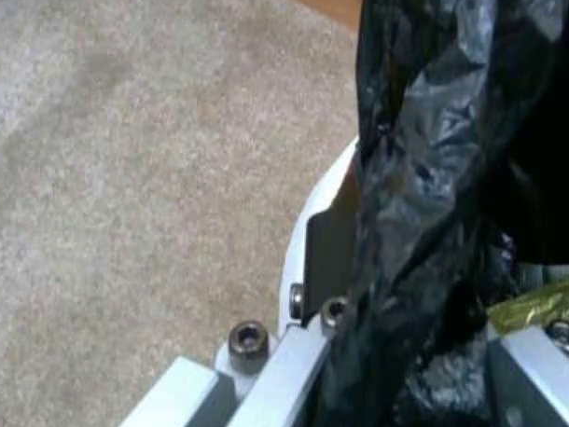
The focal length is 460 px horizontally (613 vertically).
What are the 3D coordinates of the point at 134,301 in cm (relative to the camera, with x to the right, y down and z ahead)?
(-12.8, 5.7, 41.1)

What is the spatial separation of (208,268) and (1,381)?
16.9 centimetres

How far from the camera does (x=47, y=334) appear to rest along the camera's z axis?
39.2 centimetres

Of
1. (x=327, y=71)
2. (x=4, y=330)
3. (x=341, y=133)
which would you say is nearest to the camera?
(x=4, y=330)

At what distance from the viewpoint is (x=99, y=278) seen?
1.372ft

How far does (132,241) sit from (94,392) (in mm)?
107

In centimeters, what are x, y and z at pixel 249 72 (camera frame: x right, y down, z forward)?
(-4.1, -12.9, 55.9)

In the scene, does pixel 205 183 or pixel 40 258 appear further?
pixel 205 183

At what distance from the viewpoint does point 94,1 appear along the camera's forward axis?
1.940ft

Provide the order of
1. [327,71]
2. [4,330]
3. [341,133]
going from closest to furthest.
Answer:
[4,330]
[341,133]
[327,71]

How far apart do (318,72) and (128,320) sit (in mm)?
315

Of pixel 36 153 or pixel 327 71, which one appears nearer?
pixel 36 153

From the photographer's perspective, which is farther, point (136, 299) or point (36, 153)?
point (36, 153)

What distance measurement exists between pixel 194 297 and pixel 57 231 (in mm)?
135

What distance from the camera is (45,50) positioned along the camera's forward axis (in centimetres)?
54.2

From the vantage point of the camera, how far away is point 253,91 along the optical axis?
544mm

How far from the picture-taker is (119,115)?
0.508 m

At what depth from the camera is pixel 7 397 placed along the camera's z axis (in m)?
0.367

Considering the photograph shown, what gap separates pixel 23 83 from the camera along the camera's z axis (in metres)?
0.517

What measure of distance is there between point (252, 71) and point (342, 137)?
12.9cm

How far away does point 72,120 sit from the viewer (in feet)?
1.639

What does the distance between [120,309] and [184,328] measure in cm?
5.6

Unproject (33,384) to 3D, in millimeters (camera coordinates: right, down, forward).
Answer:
(-192, 99, 372)
